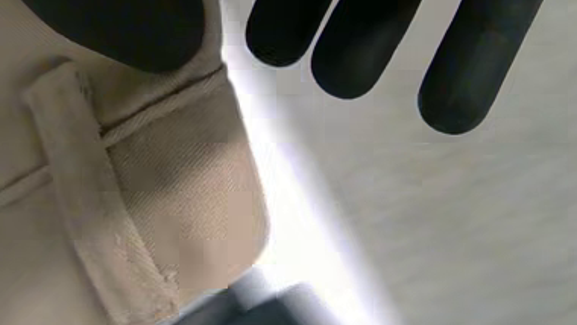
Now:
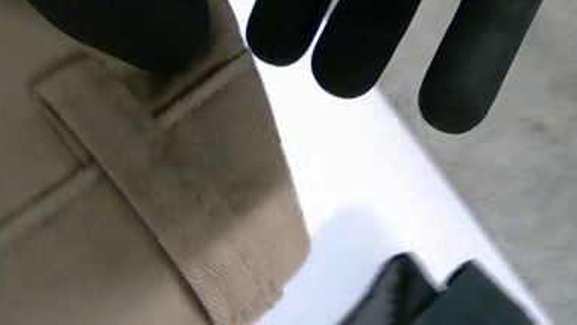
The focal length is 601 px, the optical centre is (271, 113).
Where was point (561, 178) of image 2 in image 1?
[423, 213]
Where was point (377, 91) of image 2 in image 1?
[276, 114]
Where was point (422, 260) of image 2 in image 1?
[274, 276]
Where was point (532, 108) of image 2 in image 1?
[406, 148]
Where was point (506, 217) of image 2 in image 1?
[374, 241]
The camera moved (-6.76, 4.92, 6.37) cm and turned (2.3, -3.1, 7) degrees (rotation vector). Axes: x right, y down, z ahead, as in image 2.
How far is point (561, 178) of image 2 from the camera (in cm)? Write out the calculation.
In image 1: (423, 213)
Lens distortion: small
Corrected for the turn = (423, 213) rotated by (-2.3, 3.1, -7) degrees = (472, 218)
Disparity in x = 472 - 561 = -89 px
Pixels from centre = 472 - 271 = 201 px
Depth = (focal length * move right - pixels from centre * move ahead) / disparity = (601 * (-6.76) - 201 * 6.37) / (-89) = (-4062.76 - 1280.37) / (-89) = -5343.13 / (-89) = 60.0 cm
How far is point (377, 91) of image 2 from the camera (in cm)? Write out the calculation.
In image 1: (276, 114)
Lens distortion: small
Corrected for the turn = (276, 114) rotated by (-2.3, 3.1, -7) degrees = (310, 136)
Disparity in x = 310 - 377 = -67 px
Pixels from centre = 310 - 271 = 39 px
Depth = (focal length * move right - pixels from centre * move ahead) / disparity = (601 * (-6.76) - 39 * 6.37) / (-67) = (-4062.76 - 248.43) / (-67) = -4311.19 / (-67) = 64.3 cm
